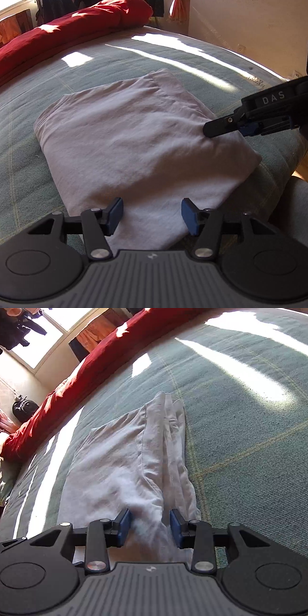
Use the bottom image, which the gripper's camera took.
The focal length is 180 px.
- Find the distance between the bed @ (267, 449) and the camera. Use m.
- roughly 0.141 m
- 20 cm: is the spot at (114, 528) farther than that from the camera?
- no
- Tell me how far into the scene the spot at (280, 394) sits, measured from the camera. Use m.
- roughly 0.159 m
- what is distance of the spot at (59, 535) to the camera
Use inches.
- roughly 2.7 in
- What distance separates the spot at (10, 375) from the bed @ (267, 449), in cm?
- roughly 280.9 cm
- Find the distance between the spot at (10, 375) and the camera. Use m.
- roughly 1.650 m
